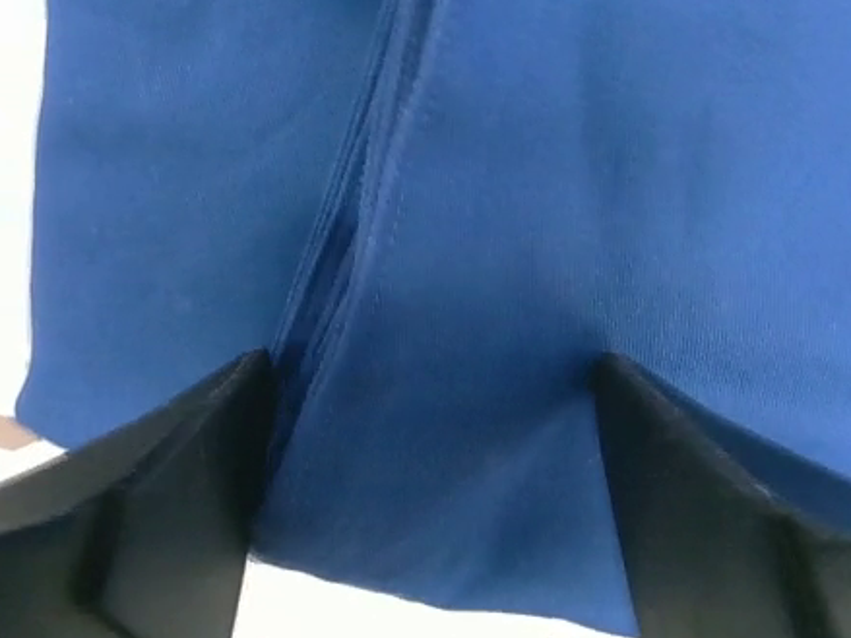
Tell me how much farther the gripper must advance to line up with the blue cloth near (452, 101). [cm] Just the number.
1.7

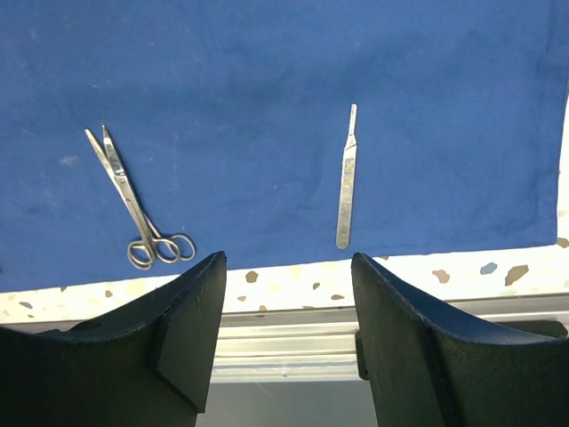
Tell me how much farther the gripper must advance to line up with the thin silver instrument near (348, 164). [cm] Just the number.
12.7

